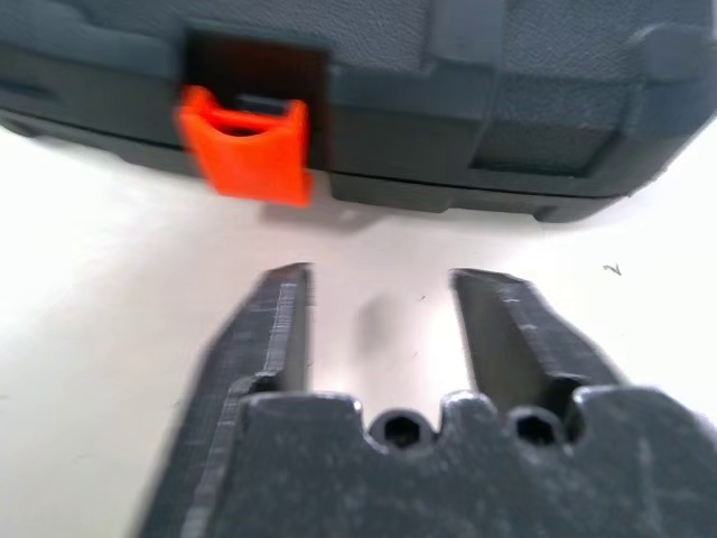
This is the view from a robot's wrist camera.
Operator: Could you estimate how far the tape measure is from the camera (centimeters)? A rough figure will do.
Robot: I don't see any tape measure in this image.
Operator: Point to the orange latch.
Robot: (x=244, y=144)
